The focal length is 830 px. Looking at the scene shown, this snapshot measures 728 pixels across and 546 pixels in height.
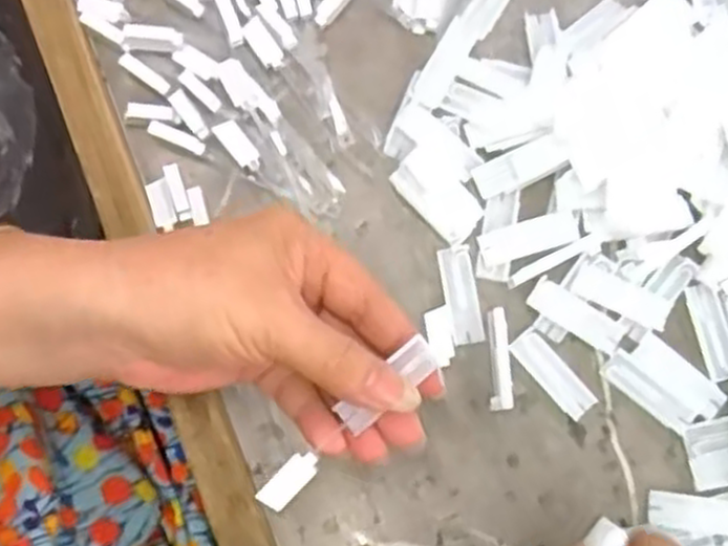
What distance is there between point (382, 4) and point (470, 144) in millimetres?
82

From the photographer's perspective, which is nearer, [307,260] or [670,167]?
[307,260]

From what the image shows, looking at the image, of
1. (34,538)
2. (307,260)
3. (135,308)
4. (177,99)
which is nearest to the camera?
(135,308)

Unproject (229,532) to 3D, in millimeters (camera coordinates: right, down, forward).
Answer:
(-52, 100, 319)

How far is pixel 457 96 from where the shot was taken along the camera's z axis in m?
0.37

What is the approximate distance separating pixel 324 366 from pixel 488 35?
0.619 feet

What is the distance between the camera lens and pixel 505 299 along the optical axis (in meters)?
0.36

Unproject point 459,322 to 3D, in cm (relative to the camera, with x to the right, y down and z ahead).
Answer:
(4.1, 2.1, 35.6)

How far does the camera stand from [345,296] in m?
0.30

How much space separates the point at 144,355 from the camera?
28.2 centimetres

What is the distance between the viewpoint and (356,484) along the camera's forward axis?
348 mm

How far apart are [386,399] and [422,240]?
3.96 inches

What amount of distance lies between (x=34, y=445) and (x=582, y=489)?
23.7 cm

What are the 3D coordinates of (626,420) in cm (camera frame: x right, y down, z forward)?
(11.2, 6.3, 35.3)

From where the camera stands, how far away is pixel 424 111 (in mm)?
371

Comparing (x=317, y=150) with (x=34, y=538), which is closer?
(x=34, y=538)

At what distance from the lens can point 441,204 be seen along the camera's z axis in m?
0.36

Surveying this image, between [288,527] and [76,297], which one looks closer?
[76,297]

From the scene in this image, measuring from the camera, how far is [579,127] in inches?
13.75

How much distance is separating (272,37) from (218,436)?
17.9 cm

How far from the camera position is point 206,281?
0.28 meters

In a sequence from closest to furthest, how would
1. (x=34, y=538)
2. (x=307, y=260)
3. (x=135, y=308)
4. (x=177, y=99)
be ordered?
(x=135, y=308)
(x=307, y=260)
(x=34, y=538)
(x=177, y=99)

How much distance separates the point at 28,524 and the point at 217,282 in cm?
14.8
